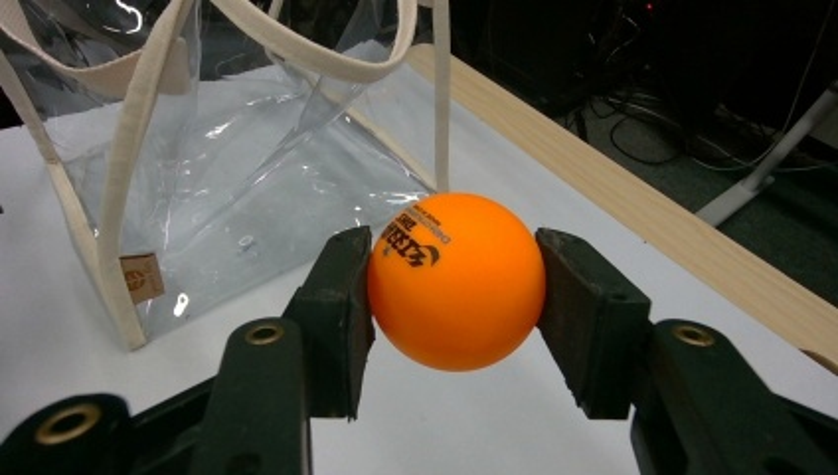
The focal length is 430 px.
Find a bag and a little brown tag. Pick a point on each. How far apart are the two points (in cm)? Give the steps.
Bag: pixel (216, 157), depth ≈ 37.4 cm
Little brown tag: pixel (141, 270), depth ≈ 24.3 cm
Offset in the image plane ≈ 9.0 cm
Depth offset = 37.4 - 24.3 = 13.1 cm
Straight-line distance = sqrt(offset in the image plane^2 + depth offset^2) = sqrt(9.0^2 + 13.1^2) = 15.9 cm
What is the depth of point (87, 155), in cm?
35.8
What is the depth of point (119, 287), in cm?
23.7
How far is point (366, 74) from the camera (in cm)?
17.0
